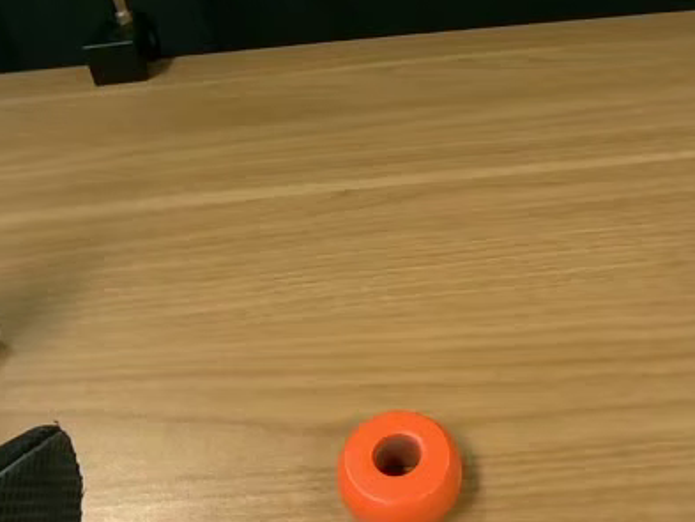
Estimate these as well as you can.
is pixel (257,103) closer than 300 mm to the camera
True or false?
False

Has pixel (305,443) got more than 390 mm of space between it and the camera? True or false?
False

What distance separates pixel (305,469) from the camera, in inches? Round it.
11 in

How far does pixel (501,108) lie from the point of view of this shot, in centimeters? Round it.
47 cm

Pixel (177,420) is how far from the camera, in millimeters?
297 mm

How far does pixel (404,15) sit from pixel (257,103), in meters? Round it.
0.25 m

